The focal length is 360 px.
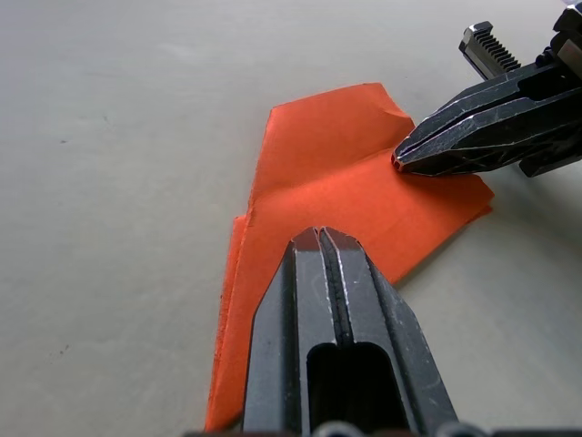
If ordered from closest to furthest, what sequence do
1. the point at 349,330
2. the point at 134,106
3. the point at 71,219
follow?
1. the point at 349,330
2. the point at 71,219
3. the point at 134,106

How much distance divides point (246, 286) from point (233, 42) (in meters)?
0.12

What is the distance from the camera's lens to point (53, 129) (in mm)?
110

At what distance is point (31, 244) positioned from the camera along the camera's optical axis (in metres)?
0.09

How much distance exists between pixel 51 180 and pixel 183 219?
39 millimetres

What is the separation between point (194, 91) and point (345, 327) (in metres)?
0.11

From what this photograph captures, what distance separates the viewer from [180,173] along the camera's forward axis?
113 millimetres

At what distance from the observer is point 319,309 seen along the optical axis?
0.211 ft

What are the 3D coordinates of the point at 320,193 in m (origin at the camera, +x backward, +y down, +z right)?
(-0.118, -0.008, 0.010)

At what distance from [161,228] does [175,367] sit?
3.8 cm

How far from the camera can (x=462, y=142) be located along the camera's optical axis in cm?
12.7

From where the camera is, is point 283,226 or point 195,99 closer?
point 283,226

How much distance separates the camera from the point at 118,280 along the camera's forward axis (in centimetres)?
9.0

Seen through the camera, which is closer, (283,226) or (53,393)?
(53,393)

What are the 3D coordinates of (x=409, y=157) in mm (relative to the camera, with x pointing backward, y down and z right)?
(-138, -23, 47)

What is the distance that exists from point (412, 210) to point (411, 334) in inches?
2.83

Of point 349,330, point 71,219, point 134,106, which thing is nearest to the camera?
point 349,330

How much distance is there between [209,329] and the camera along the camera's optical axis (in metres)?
0.09

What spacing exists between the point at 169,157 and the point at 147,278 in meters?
0.04

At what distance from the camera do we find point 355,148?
13.2 cm

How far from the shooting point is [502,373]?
0.10 meters

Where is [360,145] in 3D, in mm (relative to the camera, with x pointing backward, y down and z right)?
(-134, -27, 27)
